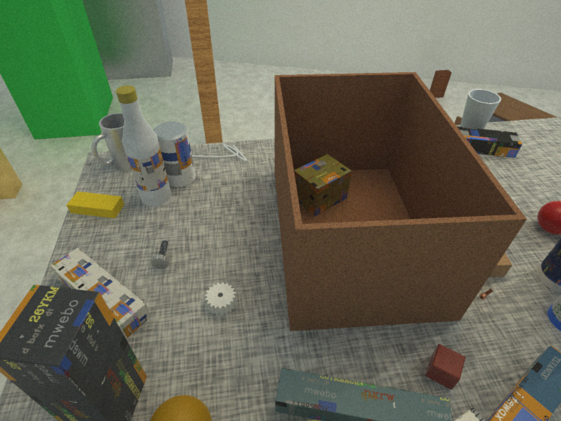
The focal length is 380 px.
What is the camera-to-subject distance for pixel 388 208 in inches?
29.50

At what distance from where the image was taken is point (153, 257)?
0.623 metres

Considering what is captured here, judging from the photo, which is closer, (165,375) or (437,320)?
(165,375)

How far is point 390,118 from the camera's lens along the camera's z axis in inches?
29.55

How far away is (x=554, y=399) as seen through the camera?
0.459m

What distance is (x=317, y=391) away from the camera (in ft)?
1.526

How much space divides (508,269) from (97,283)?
0.653m

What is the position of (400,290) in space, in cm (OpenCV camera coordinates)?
(16.1, 10.7, 50.7)

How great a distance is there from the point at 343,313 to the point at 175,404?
24.6 centimetres

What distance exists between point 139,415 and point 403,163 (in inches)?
24.11

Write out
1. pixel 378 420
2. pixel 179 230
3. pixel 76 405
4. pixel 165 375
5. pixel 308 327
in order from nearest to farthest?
pixel 76 405, pixel 378 420, pixel 165 375, pixel 308 327, pixel 179 230

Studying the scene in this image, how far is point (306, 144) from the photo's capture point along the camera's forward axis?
30.72 inches

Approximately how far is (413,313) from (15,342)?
18.92 inches

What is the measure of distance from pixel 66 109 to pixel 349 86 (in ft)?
7.678

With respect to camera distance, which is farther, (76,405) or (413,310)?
(413,310)

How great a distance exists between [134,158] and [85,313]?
0.376 meters

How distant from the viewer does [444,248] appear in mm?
450

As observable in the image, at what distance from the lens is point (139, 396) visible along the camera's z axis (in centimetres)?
49.0

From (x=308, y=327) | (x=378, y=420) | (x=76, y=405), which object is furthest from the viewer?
(x=308, y=327)

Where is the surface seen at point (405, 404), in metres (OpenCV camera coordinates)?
(0.151, 0.233, 0.455)

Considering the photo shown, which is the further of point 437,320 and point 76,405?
point 437,320

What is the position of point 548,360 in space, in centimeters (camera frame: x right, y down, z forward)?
(34.9, 19.5, 49.4)

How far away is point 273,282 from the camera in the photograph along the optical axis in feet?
2.044
